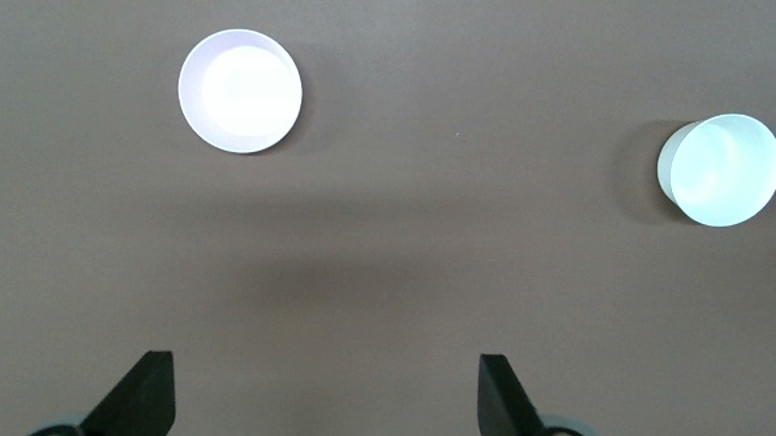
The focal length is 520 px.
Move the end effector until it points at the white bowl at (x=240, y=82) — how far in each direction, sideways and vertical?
Left by 11.7 cm / up by 11.9 cm.

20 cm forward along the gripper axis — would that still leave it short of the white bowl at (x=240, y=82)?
Yes.

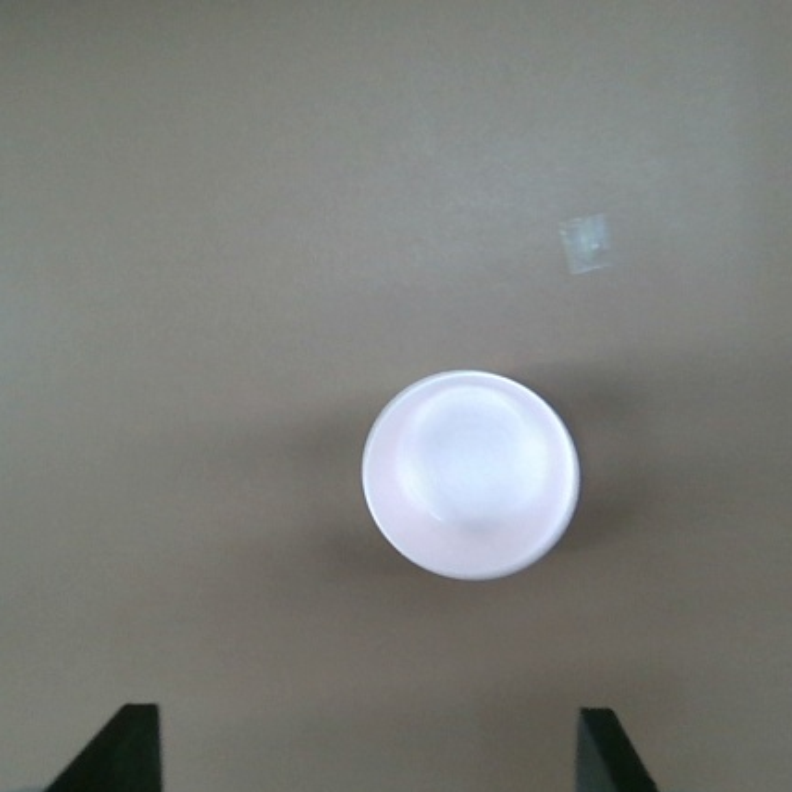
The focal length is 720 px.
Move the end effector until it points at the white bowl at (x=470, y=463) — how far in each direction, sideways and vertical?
Right by 4.3 cm / up by 3.1 cm.

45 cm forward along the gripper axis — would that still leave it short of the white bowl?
No.

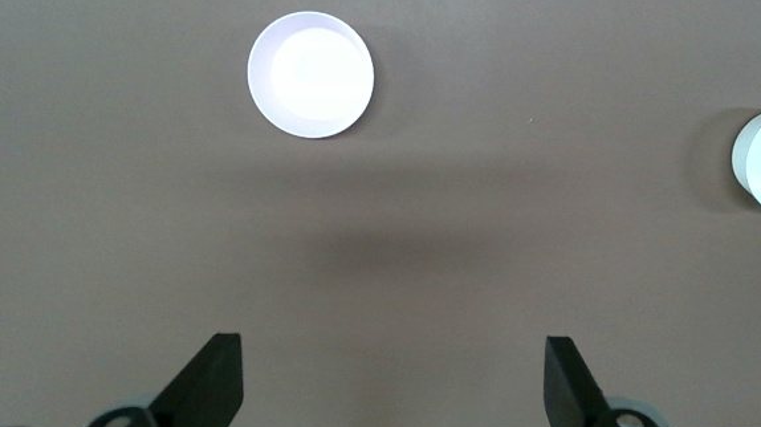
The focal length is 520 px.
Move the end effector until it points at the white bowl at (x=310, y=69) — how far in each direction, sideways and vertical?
Left by 11.1 cm / up by 11.4 cm.

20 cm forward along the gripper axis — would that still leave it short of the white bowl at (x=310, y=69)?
Yes.

